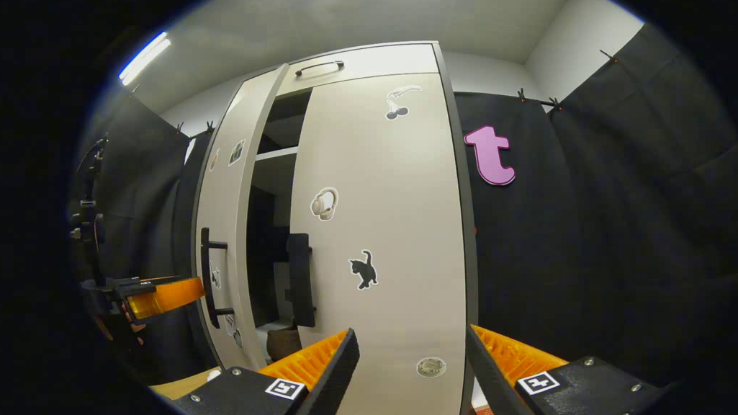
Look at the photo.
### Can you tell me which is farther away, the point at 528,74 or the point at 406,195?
My answer is the point at 528,74.

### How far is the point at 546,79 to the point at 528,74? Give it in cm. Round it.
Looks like 22 centimeters.

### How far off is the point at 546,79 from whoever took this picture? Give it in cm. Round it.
Estimated at 99 centimeters.

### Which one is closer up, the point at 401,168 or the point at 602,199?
That's the point at 401,168.

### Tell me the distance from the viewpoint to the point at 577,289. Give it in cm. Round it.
50 centimeters.

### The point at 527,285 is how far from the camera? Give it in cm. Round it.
59 centimeters from the camera.

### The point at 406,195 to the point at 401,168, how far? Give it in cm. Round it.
Looks like 5 centimeters.

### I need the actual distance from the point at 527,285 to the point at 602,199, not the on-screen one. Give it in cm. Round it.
roughly 44 centimeters

